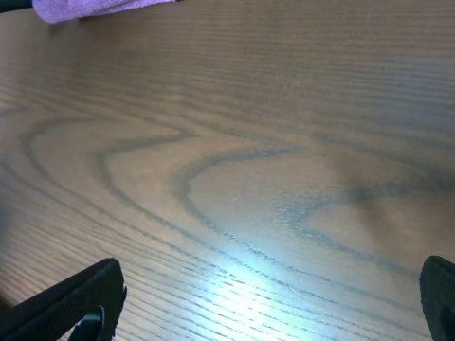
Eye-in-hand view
Measured at the fingertips, my distance to the cloth @ x=58, y=14 is 333 millimeters.
